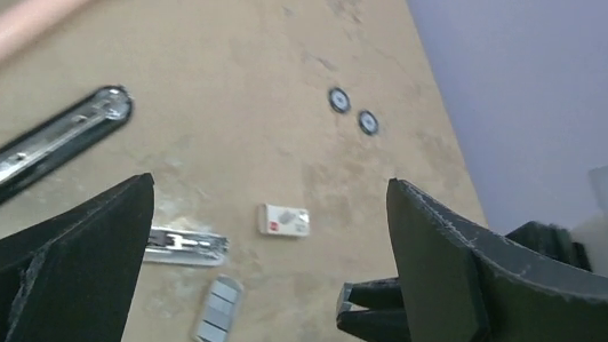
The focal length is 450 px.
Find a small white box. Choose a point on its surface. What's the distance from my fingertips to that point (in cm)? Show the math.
Where the fingertips would meet: pixel (269, 187), depth ≈ 14.8 cm
Small white box: pixel (278, 221), depth ≈ 46.9 cm
Forward = object depth - fingertip depth = 46.9 - 14.8 = 32.1 cm
Right of the fingertips ≈ -0.9 cm
Down from the fingertips ≈ 8.9 cm
Total distance = √(forward² + right² + down²) = √(32.1² + (-0.9)² + 8.9²) = 33.3 cm
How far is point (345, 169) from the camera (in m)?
0.590
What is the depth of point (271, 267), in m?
0.463
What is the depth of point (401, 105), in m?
0.730
